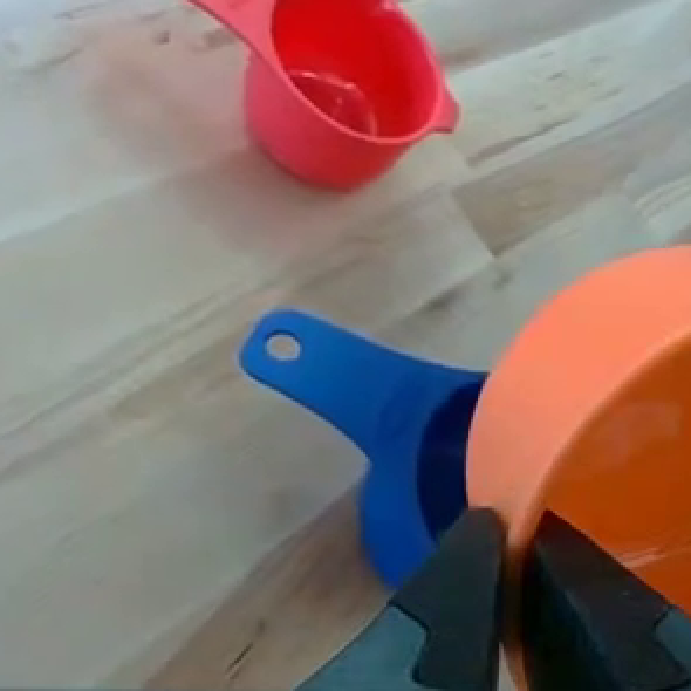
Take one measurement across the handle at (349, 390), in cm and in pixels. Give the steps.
Real span ≈ 6.4 cm
Endpoints: (240, 352), (430, 418)
Span in the image = √((430 − 240)² + (418 − 352)²) = 201 px
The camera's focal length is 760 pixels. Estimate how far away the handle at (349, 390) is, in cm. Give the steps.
Distance = focal length × real span / span in the image = 760 × 6.4 / 201 = 24.2 cm
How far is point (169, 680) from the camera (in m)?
0.235
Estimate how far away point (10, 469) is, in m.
0.229
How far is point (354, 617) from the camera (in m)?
0.272
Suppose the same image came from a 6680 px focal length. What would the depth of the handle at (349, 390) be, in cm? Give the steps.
Distance = focal length × real span / span in the image = 6680 × 6.4 / 201 = 212.7 cm
